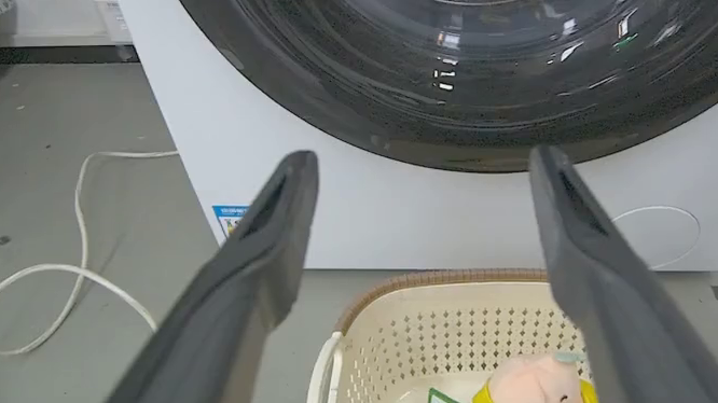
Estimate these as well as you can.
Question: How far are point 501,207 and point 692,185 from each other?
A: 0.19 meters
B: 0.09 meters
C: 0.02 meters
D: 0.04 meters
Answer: A: 0.19 meters

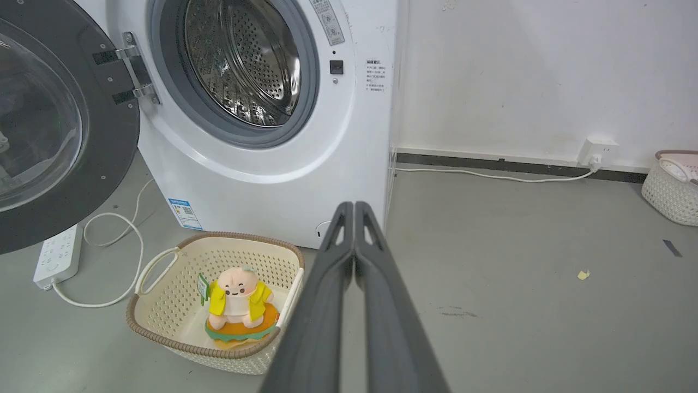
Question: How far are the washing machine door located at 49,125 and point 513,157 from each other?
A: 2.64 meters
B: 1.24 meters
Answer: B: 1.24 meters

